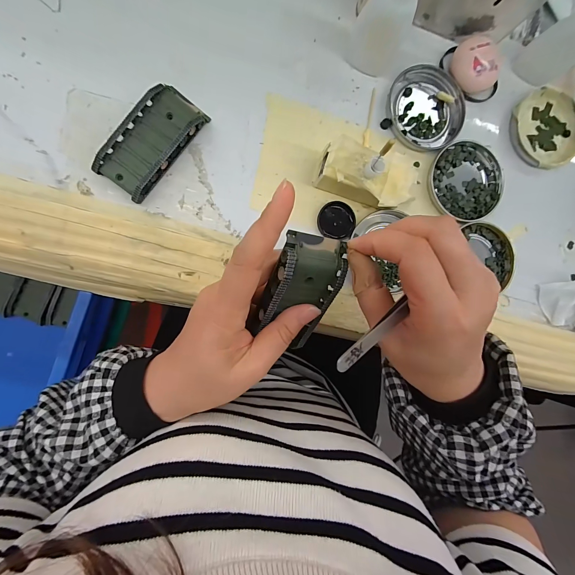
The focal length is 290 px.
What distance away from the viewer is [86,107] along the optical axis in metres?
0.24

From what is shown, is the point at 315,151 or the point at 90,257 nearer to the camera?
the point at 90,257

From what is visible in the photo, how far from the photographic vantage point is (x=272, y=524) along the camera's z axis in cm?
15.9

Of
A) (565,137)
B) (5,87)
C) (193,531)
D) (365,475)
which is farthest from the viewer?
(565,137)

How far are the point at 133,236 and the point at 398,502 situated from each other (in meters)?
0.27

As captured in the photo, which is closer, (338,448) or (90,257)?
(338,448)

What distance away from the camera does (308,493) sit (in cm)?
17.3

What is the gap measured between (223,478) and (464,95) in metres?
0.39

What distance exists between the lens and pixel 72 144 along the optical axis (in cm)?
24.3

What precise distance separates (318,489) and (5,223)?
30.2 cm

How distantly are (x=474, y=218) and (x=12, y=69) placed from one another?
1.408 feet

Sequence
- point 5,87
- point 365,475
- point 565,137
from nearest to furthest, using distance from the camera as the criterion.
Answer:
point 365,475 < point 5,87 < point 565,137

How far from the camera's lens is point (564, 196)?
0.32m

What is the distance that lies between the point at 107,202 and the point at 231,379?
0.617ft

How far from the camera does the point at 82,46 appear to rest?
0.24m

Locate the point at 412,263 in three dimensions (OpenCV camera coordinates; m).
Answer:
(0.064, -0.012, 0.149)

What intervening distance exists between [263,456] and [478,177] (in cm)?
32.9

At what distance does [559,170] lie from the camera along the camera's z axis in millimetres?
320

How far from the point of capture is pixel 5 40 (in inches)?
9.20

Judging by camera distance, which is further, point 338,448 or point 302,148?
point 302,148

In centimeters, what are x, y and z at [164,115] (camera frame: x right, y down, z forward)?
(-10.2, -14.3, 24.1)

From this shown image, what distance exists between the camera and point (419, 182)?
0.943ft

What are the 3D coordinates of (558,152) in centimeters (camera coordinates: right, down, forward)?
(29.4, -14.7, 31.5)
